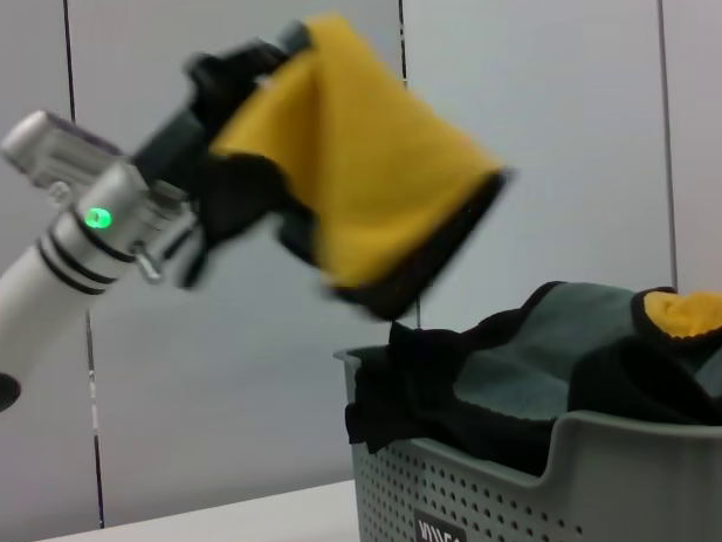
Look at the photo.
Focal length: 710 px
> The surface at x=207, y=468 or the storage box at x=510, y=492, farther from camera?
surface at x=207, y=468
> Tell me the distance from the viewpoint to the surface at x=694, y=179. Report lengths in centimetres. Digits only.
56.2
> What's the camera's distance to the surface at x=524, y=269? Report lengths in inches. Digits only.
29.7
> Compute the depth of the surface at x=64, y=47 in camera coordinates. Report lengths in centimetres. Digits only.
74.6
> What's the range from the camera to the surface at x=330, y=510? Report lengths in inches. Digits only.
31.7
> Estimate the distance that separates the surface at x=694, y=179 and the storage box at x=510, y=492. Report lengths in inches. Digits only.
13.4
